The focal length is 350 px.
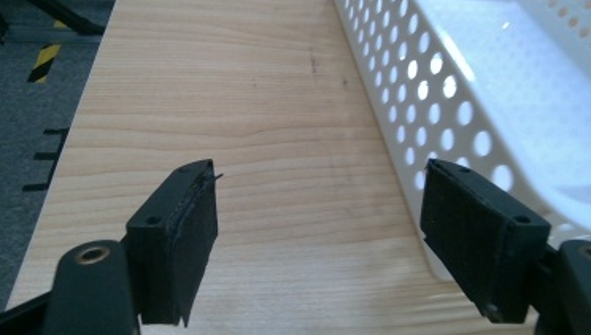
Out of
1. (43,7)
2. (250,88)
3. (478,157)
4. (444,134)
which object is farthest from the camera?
(43,7)

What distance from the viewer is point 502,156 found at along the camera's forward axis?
0.107m

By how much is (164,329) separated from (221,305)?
24 millimetres

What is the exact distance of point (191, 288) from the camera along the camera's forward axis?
78 mm

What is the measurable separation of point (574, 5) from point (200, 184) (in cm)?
35.2

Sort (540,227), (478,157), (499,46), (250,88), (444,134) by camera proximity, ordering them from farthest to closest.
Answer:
(499,46), (250,88), (444,134), (478,157), (540,227)

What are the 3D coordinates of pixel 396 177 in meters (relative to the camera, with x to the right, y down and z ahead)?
(0.058, 0.005, 0.202)

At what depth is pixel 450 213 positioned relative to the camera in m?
0.088

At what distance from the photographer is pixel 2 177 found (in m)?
0.813

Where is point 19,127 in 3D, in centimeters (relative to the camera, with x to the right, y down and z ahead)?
(-74.7, -10.8, 90.2)

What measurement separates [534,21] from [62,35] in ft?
4.373

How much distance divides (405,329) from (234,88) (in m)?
0.171

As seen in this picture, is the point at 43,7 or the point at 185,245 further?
the point at 43,7

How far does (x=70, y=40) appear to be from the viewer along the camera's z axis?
44.37 inches

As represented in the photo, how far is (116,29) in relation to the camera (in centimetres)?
25.3

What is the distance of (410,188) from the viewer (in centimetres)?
18.7

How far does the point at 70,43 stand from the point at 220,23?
113.1cm

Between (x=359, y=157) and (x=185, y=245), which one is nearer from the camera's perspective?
(x=185, y=245)

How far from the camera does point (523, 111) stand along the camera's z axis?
0.254 m

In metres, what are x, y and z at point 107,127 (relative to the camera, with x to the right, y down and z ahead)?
(-0.110, -0.023, 0.196)

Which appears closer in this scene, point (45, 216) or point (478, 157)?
point (478, 157)

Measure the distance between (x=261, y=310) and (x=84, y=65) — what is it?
1.185 meters

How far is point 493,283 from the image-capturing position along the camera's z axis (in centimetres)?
7.3
